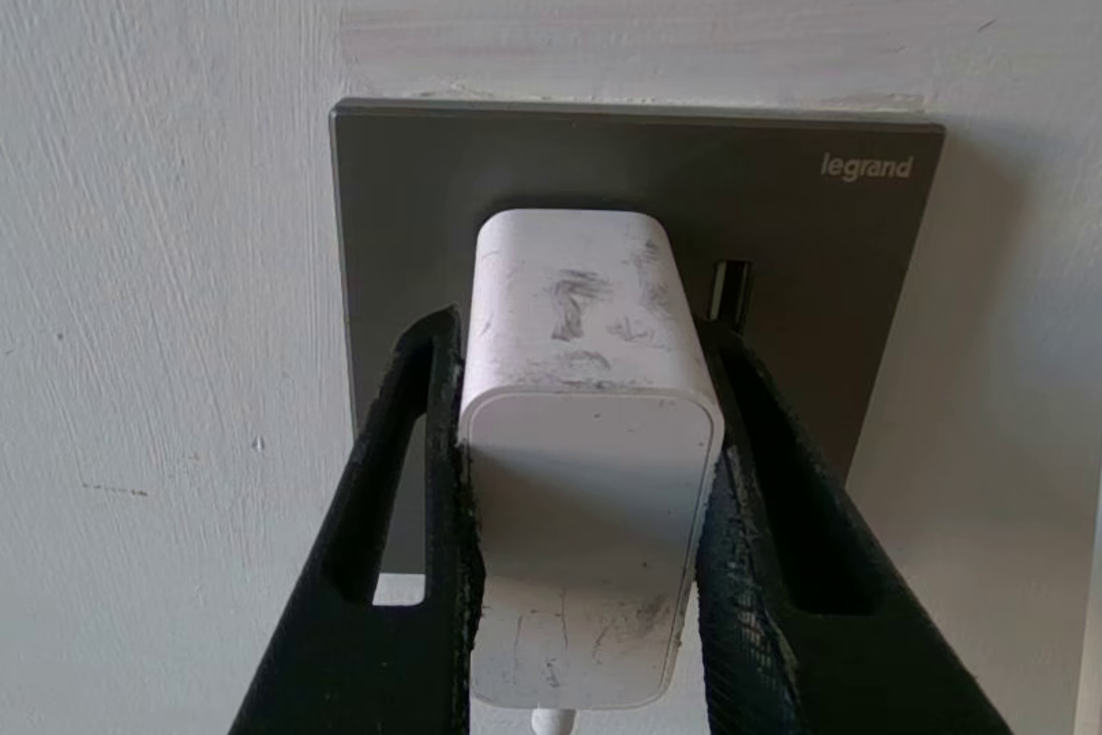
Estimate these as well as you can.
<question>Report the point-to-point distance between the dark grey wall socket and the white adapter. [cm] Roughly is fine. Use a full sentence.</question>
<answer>The direct distance between the dark grey wall socket and the white adapter works out to 6 centimeters.</answer>
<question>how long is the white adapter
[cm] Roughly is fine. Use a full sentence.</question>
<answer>The estimate for the length of the white adapter is 7 centimeters.</answer>
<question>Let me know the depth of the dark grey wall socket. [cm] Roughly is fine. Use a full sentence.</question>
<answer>The z-distance from the camera to the dark grey wall socket is 13 centimeters.</answer>
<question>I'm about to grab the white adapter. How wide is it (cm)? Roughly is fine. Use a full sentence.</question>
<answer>The breadth of the white adapter is about 3 centimeters.</answer>
